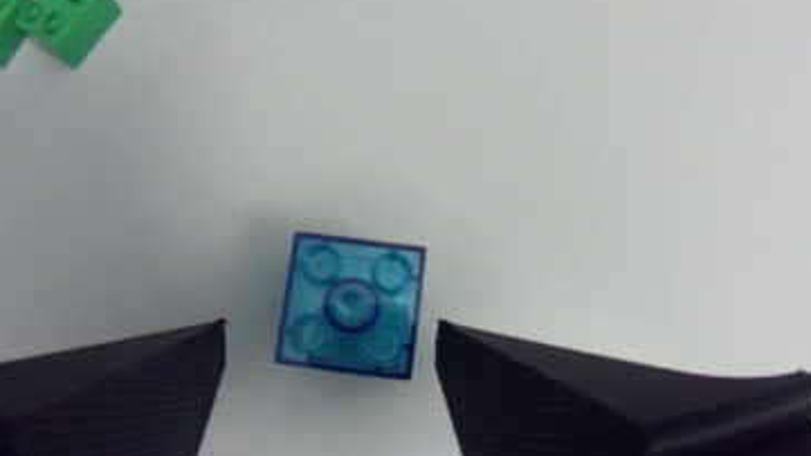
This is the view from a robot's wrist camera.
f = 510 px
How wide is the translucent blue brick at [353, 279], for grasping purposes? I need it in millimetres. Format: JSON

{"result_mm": 30}

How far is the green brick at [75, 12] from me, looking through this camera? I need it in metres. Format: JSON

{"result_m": 0.172}

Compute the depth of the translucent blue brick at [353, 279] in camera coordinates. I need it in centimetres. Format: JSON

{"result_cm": 11.4}

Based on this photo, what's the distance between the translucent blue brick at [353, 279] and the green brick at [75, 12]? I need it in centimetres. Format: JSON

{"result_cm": 15.2}

